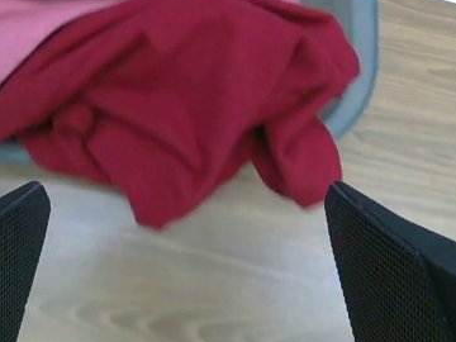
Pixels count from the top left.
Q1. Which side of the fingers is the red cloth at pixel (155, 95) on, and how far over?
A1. Left: 0.020m

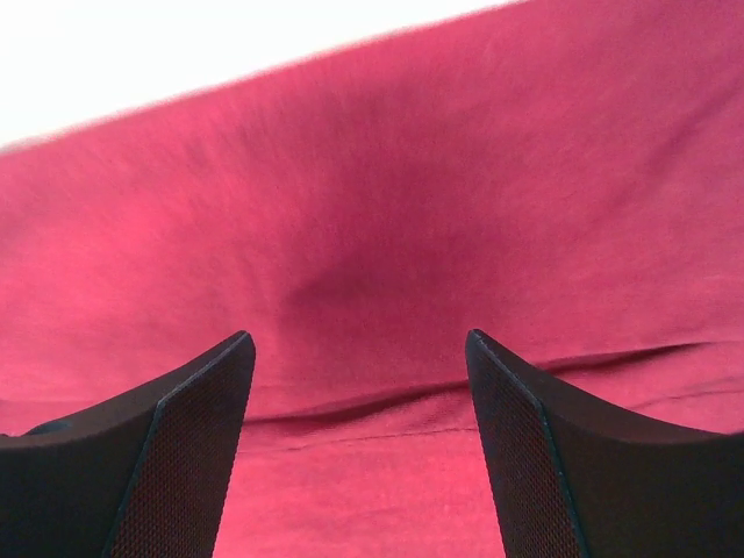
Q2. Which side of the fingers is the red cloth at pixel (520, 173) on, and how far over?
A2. Right: 0.052m

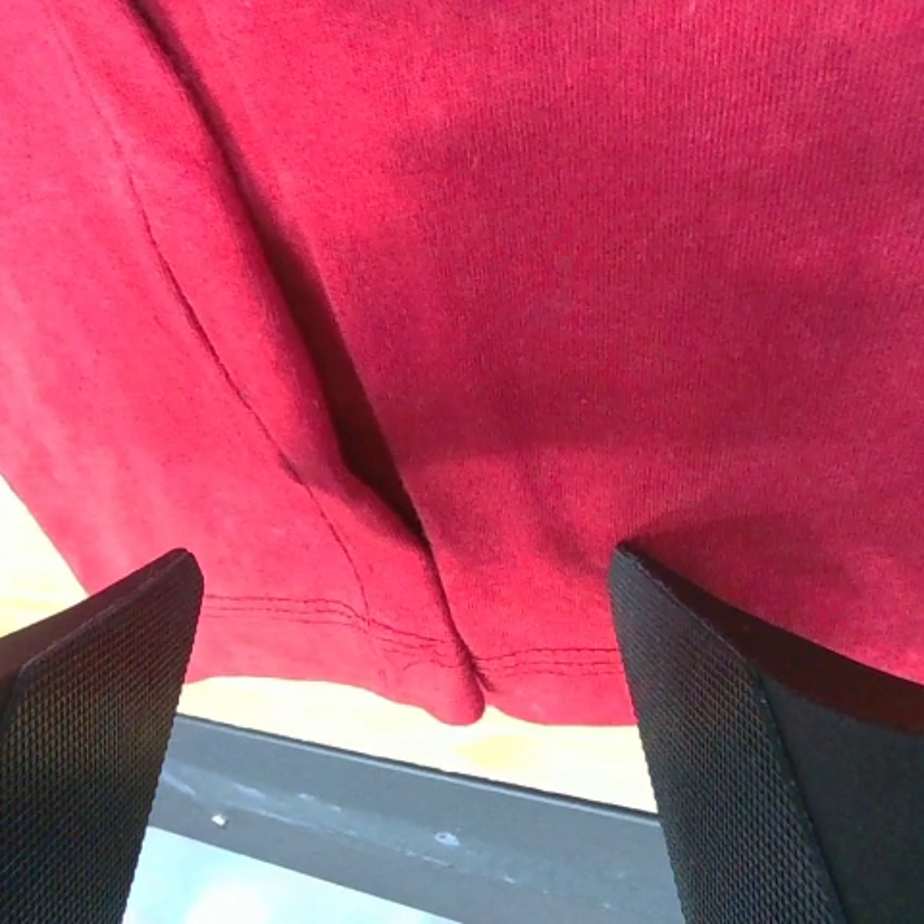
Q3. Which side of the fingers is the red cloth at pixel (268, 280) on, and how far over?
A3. Left: 0.021m

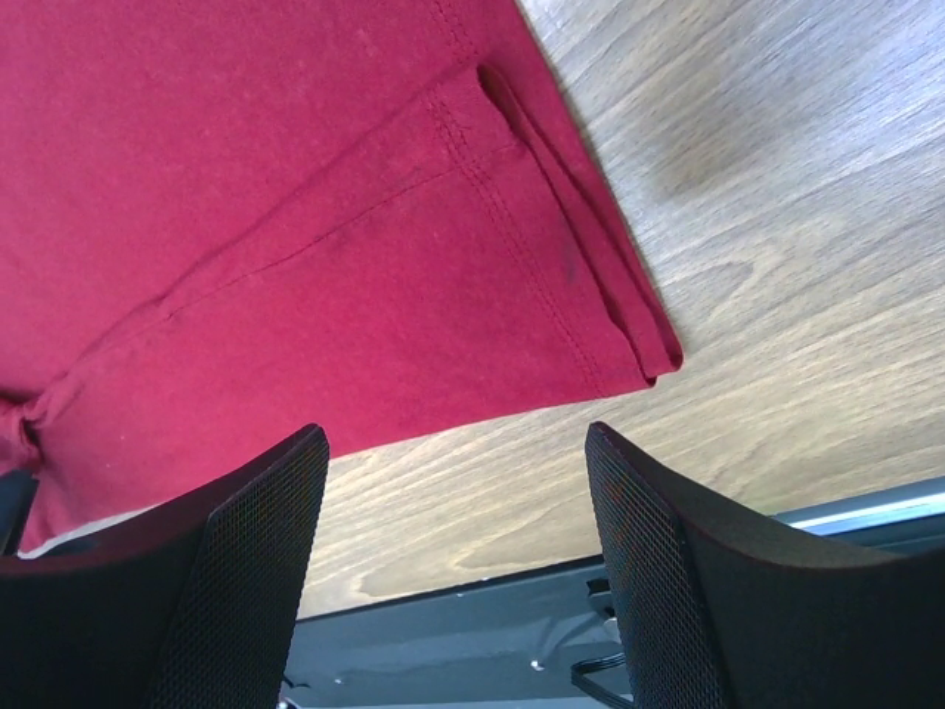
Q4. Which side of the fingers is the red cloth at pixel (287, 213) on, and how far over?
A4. Left: 0.071m

